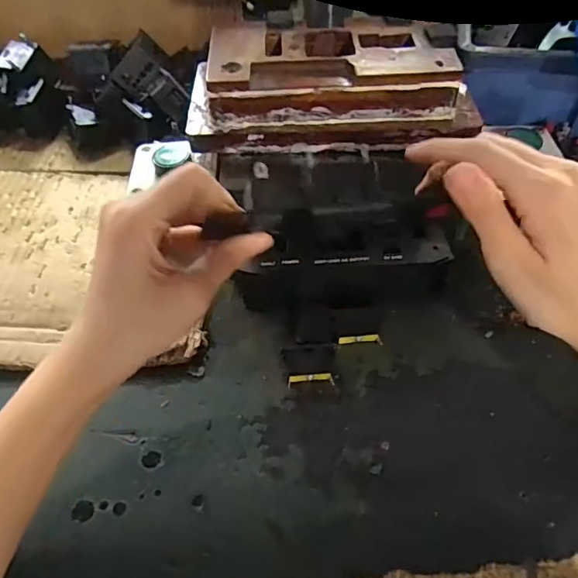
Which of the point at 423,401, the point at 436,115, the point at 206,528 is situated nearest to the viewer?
the point at 206,528

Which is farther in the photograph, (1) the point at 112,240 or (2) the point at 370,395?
(2) the point at 370,395

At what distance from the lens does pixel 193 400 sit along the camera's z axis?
0.326 meters

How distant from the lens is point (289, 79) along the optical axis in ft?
1.145

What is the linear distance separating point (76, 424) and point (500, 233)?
224 mm

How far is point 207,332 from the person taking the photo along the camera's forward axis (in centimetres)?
35.2

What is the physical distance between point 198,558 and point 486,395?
7.83 inches

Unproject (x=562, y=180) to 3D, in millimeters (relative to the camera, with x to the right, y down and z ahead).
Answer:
(124, -49, 225)

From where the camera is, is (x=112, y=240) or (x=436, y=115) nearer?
(x=112, y=240)

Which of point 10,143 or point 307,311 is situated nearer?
point 307,311

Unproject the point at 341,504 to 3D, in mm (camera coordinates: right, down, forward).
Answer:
(30, 122, 283)

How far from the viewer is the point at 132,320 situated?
23.6 centimetres

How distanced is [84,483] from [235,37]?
1.072ft

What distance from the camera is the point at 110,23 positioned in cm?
48.8

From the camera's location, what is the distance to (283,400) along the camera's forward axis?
325mm

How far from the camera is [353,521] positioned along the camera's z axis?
277mm

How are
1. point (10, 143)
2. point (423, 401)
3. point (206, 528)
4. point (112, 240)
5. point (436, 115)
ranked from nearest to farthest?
point (112, 240)
point (206, 528)
point (423, 401)
point (436, 115)
point (10, 143)

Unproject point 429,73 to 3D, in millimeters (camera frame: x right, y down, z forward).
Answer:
(97, -148, 342)

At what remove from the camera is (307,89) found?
349mm

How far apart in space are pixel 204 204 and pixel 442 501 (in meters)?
0.212

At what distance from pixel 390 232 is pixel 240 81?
0.477 feet

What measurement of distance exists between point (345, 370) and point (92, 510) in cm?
17.3

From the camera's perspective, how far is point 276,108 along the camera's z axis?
0.356 meters
